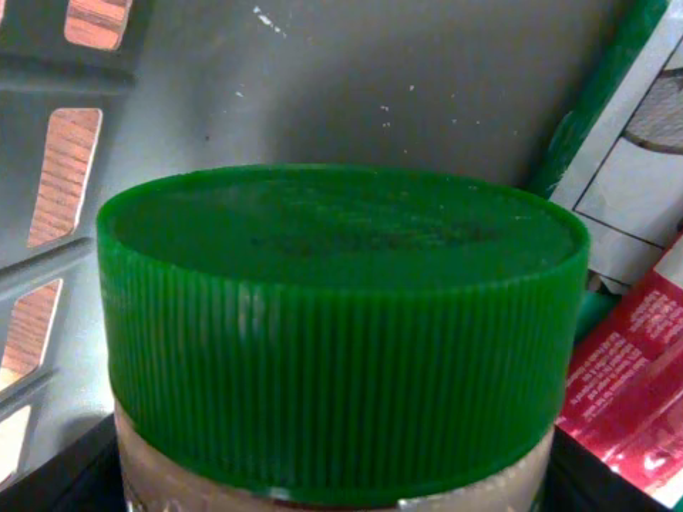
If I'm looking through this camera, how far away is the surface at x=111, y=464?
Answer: Approximately 0.068 m.
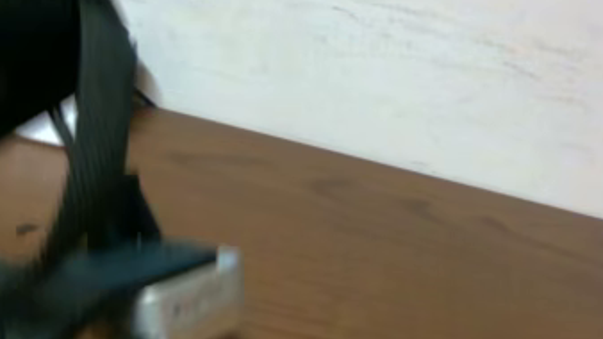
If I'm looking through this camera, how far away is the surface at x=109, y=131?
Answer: Approximately 0.122 m.
